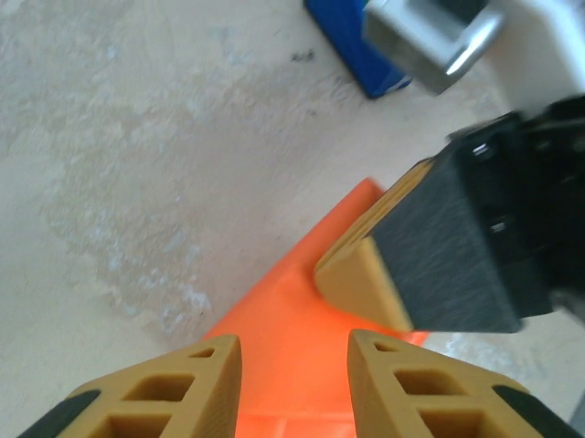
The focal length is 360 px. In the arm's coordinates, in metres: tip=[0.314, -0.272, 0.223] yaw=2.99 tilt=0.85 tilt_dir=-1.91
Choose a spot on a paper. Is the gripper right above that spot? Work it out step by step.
Paper: pixel (302, 302)
Spot straight below the gripper: (264, 349)
Error right in the picture ≈ 0.015 m
Error up in the picture ≈ 0.020 m
Picture right, in the arm's axes = (cos(yaw), sin(yaw)) = (cos(2.99), sin(2.99)) = (-0.989, 0.151)
Picture up, in the arm's axes = (-sin(yaw), cos(yaw)) = (-0.151, -0.989)
Move = error right · picture right + error up · picture up = 0.015 · (-0.989, 0.151) + 0.020 · (-0.151, -0.989) = (-0.018, -0.018) m
Goal = tip + move = (0.314, -0.272) + (-0.018, -0.018) = (0.296, -0.290) m
Length of the move = √((-0.018)² + (-0.018)²) = 0.025 m
Lined up (within 0.02 m)? 0.025 ≥ 0.02, so no
